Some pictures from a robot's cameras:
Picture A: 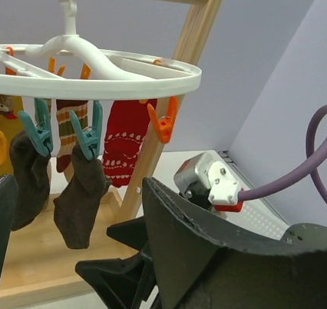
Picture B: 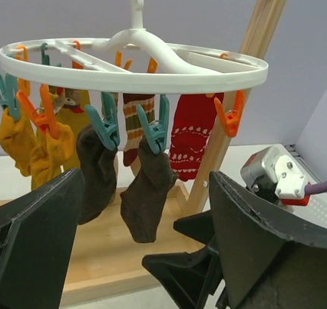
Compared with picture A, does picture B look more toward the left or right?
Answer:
left
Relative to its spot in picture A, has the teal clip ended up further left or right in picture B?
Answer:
right
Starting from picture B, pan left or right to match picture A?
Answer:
right
